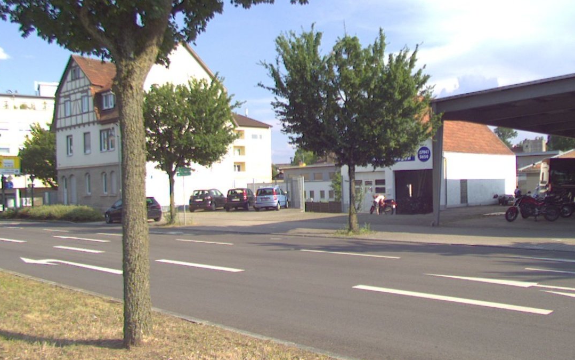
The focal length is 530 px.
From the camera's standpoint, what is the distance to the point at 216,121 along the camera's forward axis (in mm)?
26565

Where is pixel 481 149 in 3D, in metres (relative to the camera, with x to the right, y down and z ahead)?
(13.42, -2.02, 35.69)

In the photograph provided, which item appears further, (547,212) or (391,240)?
(547,212)

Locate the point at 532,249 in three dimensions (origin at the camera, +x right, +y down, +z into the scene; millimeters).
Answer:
(6308, 1750, 13158)

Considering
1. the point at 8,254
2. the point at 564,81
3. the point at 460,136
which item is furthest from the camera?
the point at 460,136

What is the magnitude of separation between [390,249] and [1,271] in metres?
9.02

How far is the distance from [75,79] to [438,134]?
3137 cm

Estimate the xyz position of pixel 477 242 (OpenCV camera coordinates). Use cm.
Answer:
(555, 176, 1503)

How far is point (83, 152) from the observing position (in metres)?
41.4

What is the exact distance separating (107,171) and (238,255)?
27686 mm

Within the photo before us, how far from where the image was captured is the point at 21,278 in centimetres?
955

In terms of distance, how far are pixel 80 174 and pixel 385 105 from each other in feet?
102

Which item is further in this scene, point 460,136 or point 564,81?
point 460,136

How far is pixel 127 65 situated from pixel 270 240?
14585 mm

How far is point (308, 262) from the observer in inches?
466

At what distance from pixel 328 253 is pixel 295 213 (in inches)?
812

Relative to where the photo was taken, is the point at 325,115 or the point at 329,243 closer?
the point at 329,243

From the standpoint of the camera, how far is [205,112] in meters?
25.3

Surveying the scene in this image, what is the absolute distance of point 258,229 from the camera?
23.6m

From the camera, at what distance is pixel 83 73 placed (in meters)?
40.9

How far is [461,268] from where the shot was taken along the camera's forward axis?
1007 cm

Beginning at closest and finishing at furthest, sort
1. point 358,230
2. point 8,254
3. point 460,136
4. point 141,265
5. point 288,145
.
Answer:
point 141,265, point 8,254, point 358,230, point 288,145, point 460,136

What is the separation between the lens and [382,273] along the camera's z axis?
9.87 meters
